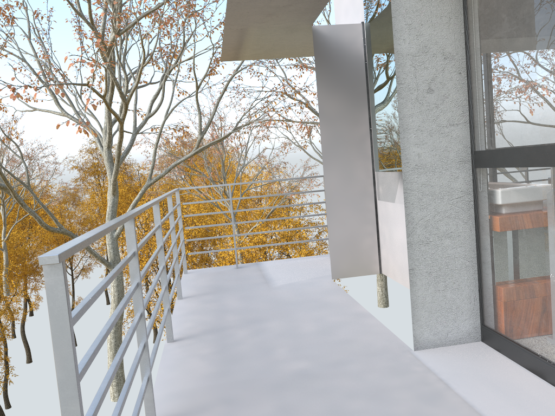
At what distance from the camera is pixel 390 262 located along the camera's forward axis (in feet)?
14.1

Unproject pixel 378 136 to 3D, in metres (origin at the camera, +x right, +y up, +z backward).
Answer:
(0.77, 0.51, -3.67)

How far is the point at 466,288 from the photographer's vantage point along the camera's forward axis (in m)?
2.71

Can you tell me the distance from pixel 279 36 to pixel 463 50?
2.29m

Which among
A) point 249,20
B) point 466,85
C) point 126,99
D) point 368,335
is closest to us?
point 466,85

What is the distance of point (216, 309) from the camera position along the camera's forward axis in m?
3.84

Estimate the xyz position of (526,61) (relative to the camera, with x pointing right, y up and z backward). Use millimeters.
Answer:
(2503, 1425, -4831)

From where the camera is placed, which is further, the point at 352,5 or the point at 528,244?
the point at 352,5

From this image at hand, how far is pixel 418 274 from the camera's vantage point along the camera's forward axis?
266 centimetres

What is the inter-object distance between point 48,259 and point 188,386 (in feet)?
5.51

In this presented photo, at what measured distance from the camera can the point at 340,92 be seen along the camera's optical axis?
4.37 meters

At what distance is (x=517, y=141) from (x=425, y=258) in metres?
2.07

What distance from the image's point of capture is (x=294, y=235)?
1846 inches

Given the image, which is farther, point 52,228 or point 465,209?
point 52,228

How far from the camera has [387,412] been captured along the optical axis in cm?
207

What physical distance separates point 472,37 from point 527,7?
47cm

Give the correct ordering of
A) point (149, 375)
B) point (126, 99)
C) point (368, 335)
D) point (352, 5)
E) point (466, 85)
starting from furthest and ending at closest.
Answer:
point (126, 99) > point (352, 5) > point (368, 335) > point (466, 85) > point (149, 375)

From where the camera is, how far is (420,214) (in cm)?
264

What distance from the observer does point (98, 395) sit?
4.30 feet

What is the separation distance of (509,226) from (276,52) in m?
3.48

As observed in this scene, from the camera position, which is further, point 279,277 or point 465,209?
point 279,277

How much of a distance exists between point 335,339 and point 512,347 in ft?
3.23

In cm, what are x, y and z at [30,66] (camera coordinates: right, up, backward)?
(-811, 449, -1576)
